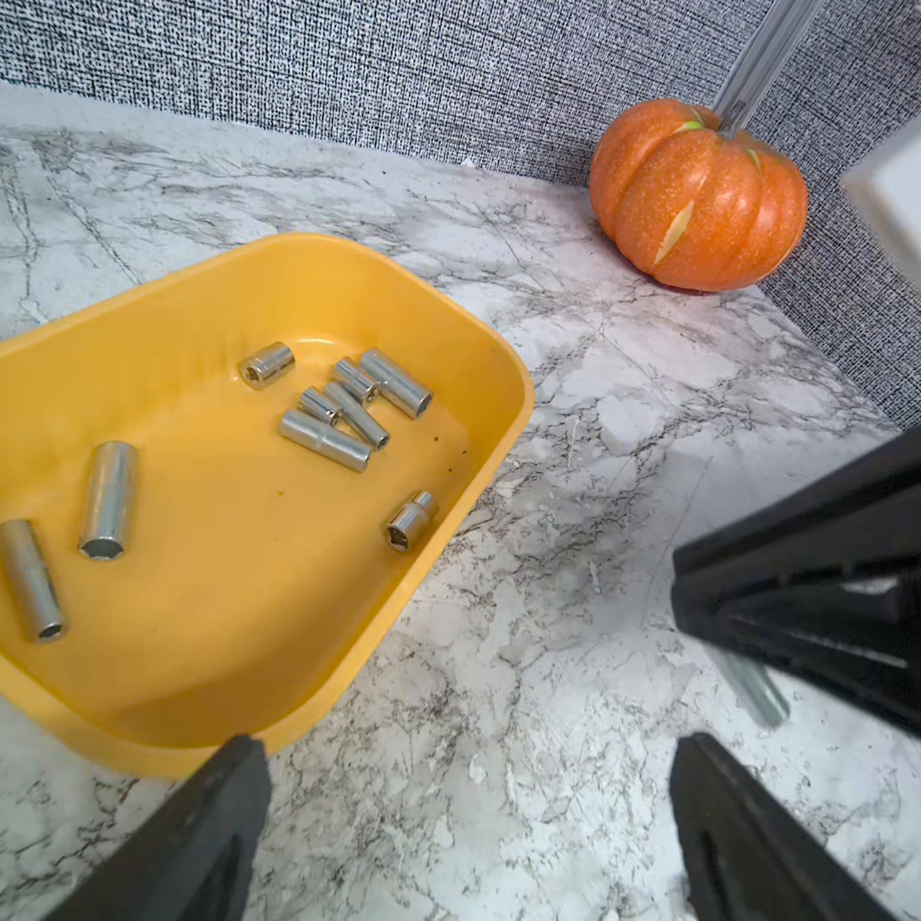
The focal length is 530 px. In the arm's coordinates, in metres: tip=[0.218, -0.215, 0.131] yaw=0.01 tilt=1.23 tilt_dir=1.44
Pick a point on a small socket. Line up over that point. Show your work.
Small socket: at (405, 530)
Spot straight below the gripper: (336, 855)
Error right in the picture: about 0.012 m
Error up in the picture: about 0.117 m
Picture right, in the arm's axes = (cos(yaw), sin(yaw)) = (cos(0.01), sin(0.01)) = (1.000, 0.010)
Picture up, in the arm's axes = (-sin(yaw), cos(yaw)) = (-0.010, 1.000)
Move = error right * picture right + error up * picture up = 0.012 * (1.000, 0.010) + 0.117 * (-0.010, 1.000) = (0.011, 0.117) m
Goal = tip + move = (0.218, -0.215) + (0.011, 0.117) = (0.229, -0.098) m
Length of the move = sqrt(0.011^2 + 0.117^2) = 0.118 m
Lined up before the move (within 0.02 m)? 0.118 >= 0.02, so no
